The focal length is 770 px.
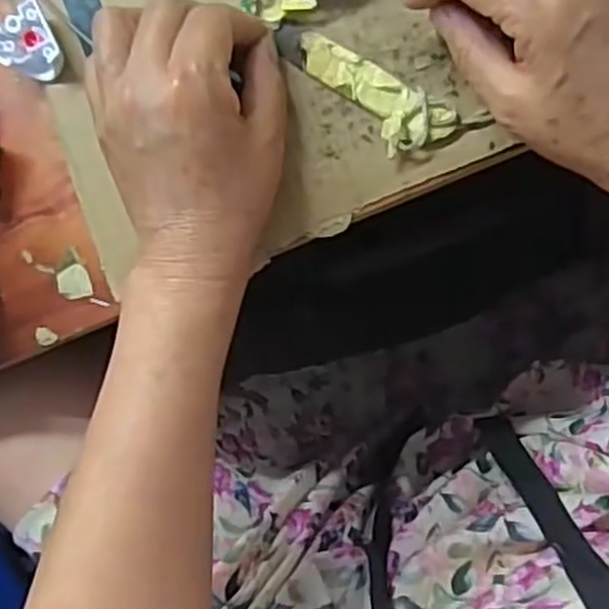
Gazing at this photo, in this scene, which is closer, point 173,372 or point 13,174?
point 173,372

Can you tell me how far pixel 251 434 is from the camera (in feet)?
1.76

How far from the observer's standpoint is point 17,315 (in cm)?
40.9

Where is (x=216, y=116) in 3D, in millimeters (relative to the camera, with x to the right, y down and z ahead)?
(-34, -76, 318)

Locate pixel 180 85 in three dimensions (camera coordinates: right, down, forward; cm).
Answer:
(-4.8, -8.6, 31.3)

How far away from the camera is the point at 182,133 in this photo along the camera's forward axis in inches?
12.50

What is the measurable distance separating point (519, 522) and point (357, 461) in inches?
6.16

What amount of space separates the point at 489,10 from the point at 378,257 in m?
0.59

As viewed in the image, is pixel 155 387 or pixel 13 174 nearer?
pixel 155 387

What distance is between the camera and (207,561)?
0.34 m

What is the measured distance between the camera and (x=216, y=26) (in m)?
0.33

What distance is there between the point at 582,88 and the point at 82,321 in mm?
261

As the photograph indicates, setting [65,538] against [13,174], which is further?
[13,174]

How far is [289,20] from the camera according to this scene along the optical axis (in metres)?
0.37

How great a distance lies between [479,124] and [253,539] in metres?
0.27

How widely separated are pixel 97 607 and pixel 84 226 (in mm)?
186

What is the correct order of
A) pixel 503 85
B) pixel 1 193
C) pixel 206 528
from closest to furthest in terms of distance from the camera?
1. pixel 503 85
2. pixel 206 528
3. pixel 1 193

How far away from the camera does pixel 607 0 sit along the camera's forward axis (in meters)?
0.28

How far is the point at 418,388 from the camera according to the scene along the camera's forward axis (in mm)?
696

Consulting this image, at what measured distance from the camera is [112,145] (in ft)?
1.12

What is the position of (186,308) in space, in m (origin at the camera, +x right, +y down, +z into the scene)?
(-0.048, 0.002, 0.332)

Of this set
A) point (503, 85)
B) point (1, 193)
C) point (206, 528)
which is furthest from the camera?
point (1, 193)

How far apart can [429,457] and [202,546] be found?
0.26 meters
